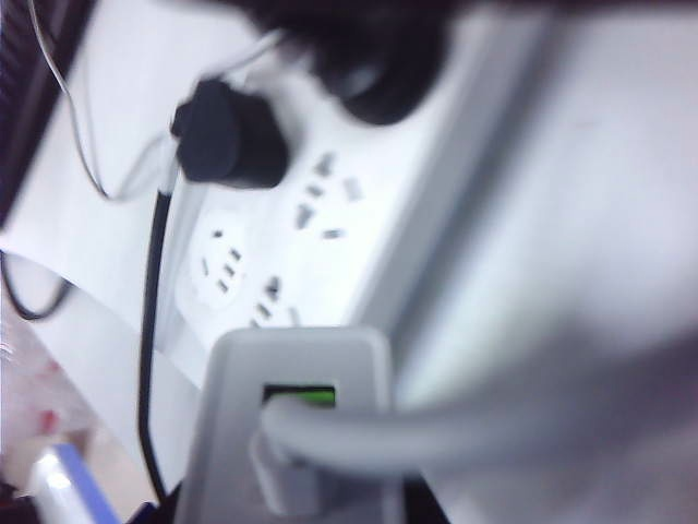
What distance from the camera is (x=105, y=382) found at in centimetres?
41.8

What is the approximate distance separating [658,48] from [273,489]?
0.386ft

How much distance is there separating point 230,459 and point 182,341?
0.185m

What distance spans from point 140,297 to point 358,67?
0.226 m

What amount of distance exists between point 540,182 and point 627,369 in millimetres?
49

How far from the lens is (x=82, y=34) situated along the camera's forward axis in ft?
1.254

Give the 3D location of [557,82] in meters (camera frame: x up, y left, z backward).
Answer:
(0.044, -0.051, -0.125)

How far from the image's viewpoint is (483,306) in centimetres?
13.6

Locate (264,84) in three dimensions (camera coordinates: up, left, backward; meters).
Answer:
(0.058, 0.030, -0.165)

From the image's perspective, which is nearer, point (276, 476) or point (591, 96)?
point (276, 476)

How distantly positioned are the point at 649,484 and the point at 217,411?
9.1 centimetres

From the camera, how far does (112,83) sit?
1.126 feet

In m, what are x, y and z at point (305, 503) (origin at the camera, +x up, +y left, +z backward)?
(-0.037, 0.008, -0.076)

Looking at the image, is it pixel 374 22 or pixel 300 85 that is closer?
pixel 374 22

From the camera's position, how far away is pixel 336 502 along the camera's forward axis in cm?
8.0

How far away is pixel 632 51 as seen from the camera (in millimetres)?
113

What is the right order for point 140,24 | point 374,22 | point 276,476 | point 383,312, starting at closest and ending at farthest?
point 276,476 → point 374,22 → point 383,312 → point 140,24

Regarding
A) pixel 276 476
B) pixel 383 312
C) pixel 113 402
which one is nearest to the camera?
pixel 276 476

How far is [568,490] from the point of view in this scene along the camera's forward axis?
4.62 inches

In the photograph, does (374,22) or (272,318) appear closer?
(374,22)

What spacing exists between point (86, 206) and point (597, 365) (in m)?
0.362

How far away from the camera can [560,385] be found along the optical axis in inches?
4.73

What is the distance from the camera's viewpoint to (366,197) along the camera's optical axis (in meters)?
0.131
